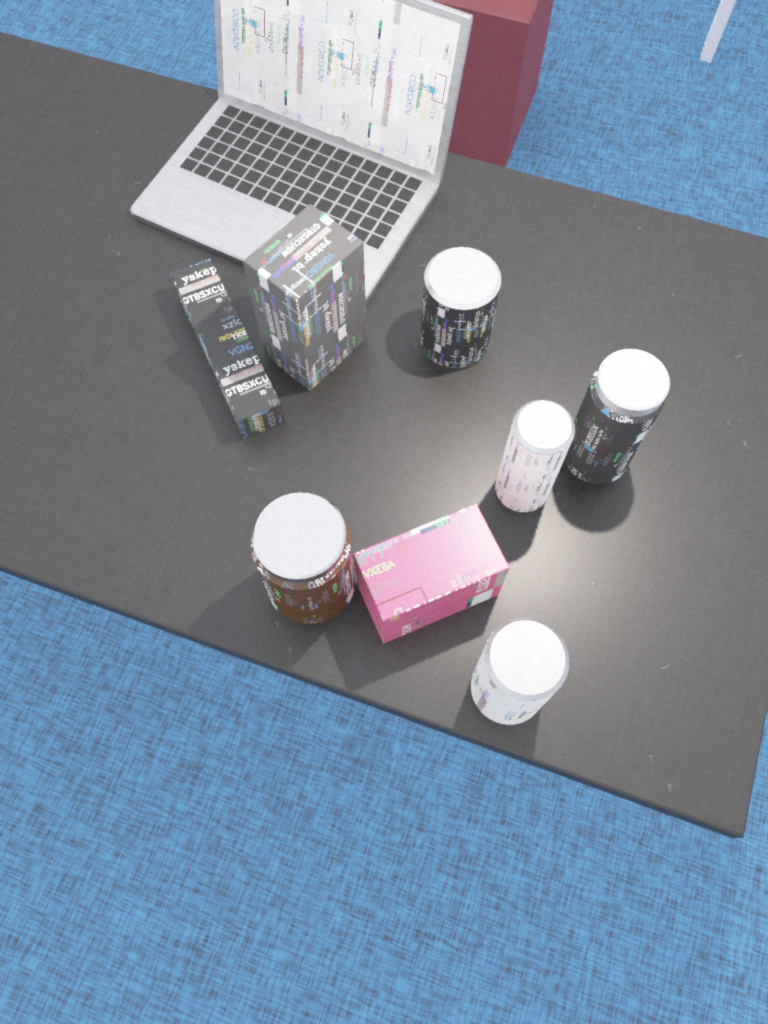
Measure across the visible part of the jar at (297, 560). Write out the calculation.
Physical size ≈ 8.0 cm
Edges: (261, 576), (350, 538)
Size in the image = √((350 - 261)² + (576 - 538)²) = 97 px
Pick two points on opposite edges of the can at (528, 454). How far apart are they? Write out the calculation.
Physical size ≈ 4.9 cm
Edges: (506, 447), (560, 465)
Size in the image = √((560 - 506)² + (465 - 447)²) = 57 px
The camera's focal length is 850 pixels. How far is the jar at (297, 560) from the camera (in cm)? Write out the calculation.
Distance from the camera = focal length · physical size / size in the image = 850 · 8.0 / 97 = 70.1 cm
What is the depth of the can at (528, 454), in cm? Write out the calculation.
Distance from the camera = focal length · physical size / size in the image = 850 · 4.9 / 57 = 73.1 cm
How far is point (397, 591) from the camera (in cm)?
72.4
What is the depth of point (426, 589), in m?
0.725
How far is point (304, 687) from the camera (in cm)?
161.7
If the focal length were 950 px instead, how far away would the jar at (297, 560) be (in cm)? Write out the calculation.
Distance from the camera = focal length · physical size / size in the image = 950 · 8.0 / 97 = 78.4 cm
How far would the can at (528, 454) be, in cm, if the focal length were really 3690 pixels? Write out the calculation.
Distance from the camera = focal length · physical size / size in the image = 3690 · 4.9 / 57 = 317.2 cm
